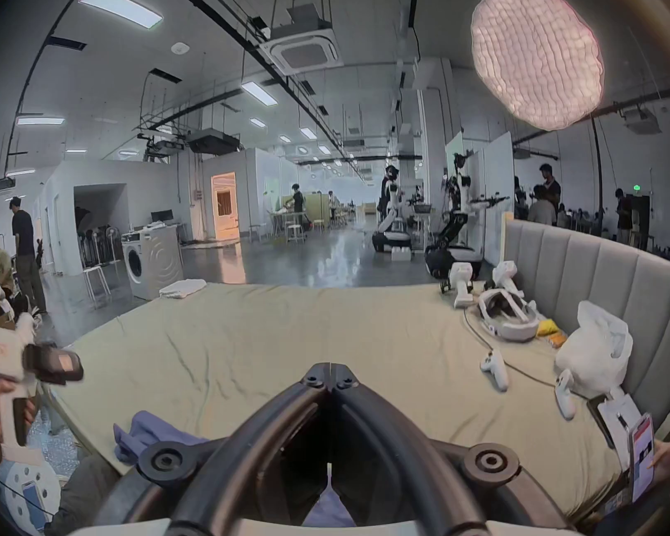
> Looking at this photo, what's the depth of pixel (263, 207)?
(A) 6.89 m
(B) 1.67 m
(C) 3.40 m
(A) 6.89 m
> What distance is pixel (196, 119) from the camera at?
(A) 1.39 m
(B) 2.84 m
(C) 5.78 m
(D) 11.75 m
(C) 5.78 m
> Based on this photo, what's the distance between pixel (462, 399) and pixel (263, 207)?
(A) 12.76 m
(B) 7.25 m
(C) 4.12 m
(B) 7.25 m
> Is it the case that pixel (159, 383) lies farther from the camera than pixel (225, 93)?
(A) Yes
(B) No
(B) No
> At what distance from the camera does pixel (424, 358) appear?
(A) 0.42 m
(B) 0.88 m
(C) 0.61 m
(C) 0.61 m
> 1 m — is pixel (505, 173) closer than that to the camera?
(A) No
(B) Yes
(A) No
> Length of the straight line joining pixel (196, 119) and pixel (424, 358)?
(A) 4.70 m
(B) 1.39 m
(C) 8.67 m
(D) 2.55 m
(C) 8.67 m
> Is pixel (462, 399) in excess of 0.2 m from the lens?
(A) No
(B) Yes
(B) Yes
